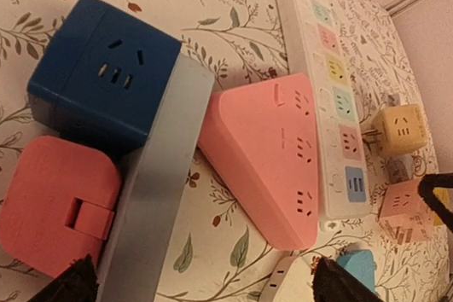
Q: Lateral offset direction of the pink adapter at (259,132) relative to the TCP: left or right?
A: right
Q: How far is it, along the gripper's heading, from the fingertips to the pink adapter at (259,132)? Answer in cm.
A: around 10.6 cm
